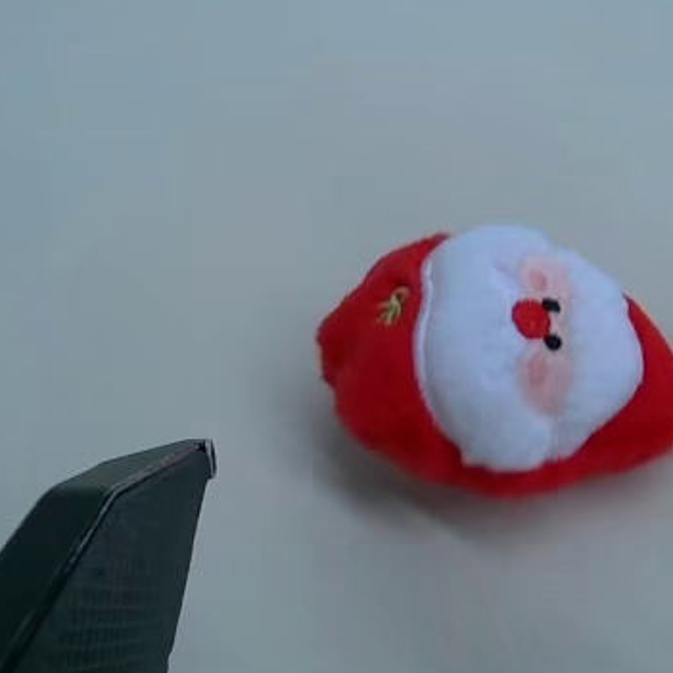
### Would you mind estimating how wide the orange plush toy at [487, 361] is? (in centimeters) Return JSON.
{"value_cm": 7.4}

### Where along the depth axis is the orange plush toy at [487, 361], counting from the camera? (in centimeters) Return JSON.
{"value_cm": 14.7}

